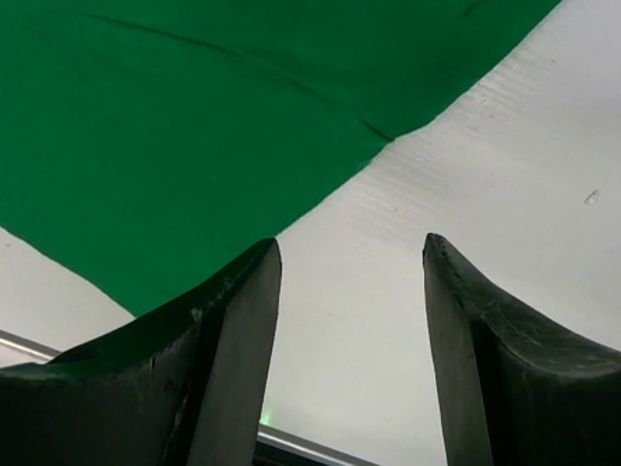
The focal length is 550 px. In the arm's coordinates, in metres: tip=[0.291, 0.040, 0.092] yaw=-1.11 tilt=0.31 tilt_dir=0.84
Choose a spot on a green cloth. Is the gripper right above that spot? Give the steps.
Green cloth: at (180, 32)
Going straight down, the gripper lands at: (377, 131)
Gap right in the picture: about -0.067 m
Gap up in the picture: about 0.036 m
Picture right, in the arm's axes = (cos(yaw), sin(yaw)) = (cos(-1.11), sin(-1.11)) = (0.445, -0.896)
Picture up, in the arm's axes = (-sin(yaw), cos(yaw)) = (0.896, 0.445)
Move = gap right * picture right + gap up * picture up = -0.067 * (0.445, -0.896) + 0.036 * (0.896, 0.445) = (0.002, 0.076) m
New position = tip + move = (0.291, 0.040) + (0.002, 0.076) = (0.293, 0.116) m
Length of the move = sqrt(0.002^2 + 0.076^2) = 0.076 m
Lined up (within 0.02 m)? 0.076 >= 0.02, so no
